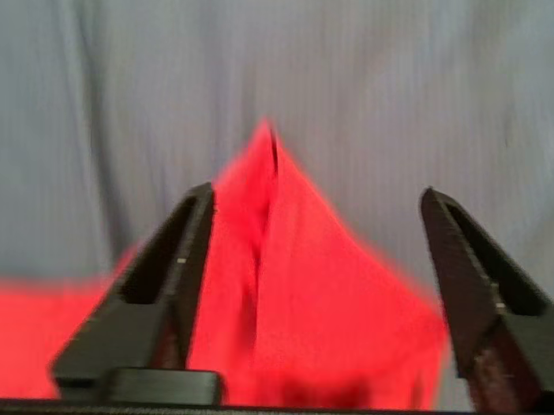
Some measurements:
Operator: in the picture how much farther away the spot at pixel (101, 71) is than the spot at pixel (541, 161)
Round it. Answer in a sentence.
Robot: The difference in camera distance, the spot at pixel (101, 71) minus the spot at pixel (541, 161), is 4 cm.
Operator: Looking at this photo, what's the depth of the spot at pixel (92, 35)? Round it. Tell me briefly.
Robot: The depth of the spot at pixel (92, 35) is 31 cm.
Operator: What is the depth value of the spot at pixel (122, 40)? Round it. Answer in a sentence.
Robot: The spot at pixel (122, 40) appears at a camera distance of 31 cm.
